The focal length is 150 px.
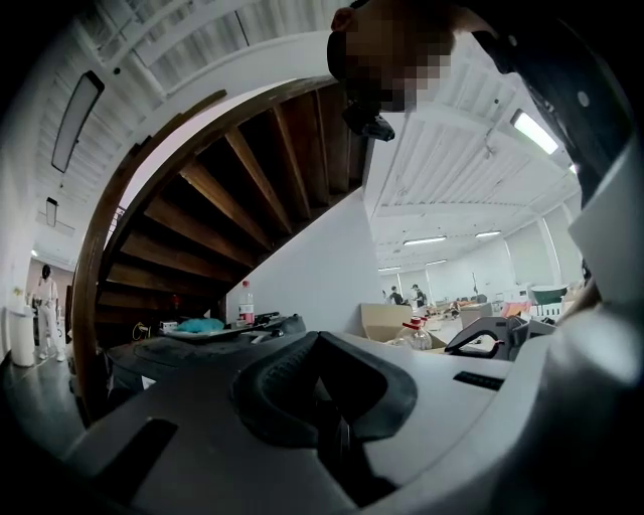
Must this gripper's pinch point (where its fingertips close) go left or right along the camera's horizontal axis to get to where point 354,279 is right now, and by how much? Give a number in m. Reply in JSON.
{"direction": "right", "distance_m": 0.371}

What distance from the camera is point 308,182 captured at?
4.282 feet

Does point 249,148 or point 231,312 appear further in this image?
point 231,312

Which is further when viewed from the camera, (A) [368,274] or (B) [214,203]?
(A) [368,274]

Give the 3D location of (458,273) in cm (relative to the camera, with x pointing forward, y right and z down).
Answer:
(442.1, 515.8, 58.3)

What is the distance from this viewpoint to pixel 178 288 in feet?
3.375

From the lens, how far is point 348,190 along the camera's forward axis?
1713 millimetres

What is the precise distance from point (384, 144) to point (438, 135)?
0.776 m

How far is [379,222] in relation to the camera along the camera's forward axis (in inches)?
112.84

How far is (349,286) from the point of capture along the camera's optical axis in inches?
60.60

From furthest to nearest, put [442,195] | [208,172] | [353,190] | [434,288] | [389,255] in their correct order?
1. [434,288]
2. [389,255]
3. [442,195]
4. [353,190]
5. [208,172]

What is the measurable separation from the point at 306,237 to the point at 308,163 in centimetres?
78.0

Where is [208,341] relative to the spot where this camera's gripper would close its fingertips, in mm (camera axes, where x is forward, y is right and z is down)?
(268, -351, 211)

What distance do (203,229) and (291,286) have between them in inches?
38.14

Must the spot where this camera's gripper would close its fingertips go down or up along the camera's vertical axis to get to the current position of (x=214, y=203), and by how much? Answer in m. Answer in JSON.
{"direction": "up", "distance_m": 0.363}

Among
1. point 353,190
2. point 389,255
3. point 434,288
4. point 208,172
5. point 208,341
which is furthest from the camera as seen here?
point 434,288

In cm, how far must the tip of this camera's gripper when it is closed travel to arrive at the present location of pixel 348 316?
148.2

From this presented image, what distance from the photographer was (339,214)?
67.97 inches

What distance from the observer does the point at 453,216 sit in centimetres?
269.5

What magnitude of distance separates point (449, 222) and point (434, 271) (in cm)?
228.3

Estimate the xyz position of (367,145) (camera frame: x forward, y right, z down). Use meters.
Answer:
(1.208, 0.466, -1.063)

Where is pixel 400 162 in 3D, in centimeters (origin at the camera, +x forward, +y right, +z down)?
(149.1, 97.3, -112.4)

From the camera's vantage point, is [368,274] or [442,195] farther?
[442,195]

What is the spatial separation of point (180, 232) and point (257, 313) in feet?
3.655

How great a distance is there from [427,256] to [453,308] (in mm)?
2425

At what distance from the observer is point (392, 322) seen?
1.302 metres

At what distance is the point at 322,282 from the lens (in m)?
1.556
